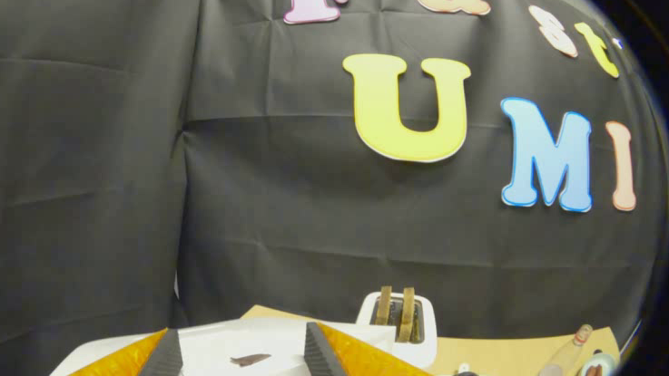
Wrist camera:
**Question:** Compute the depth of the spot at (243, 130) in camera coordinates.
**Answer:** 85.1 cm

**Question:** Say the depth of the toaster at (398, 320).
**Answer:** 41.2 cm

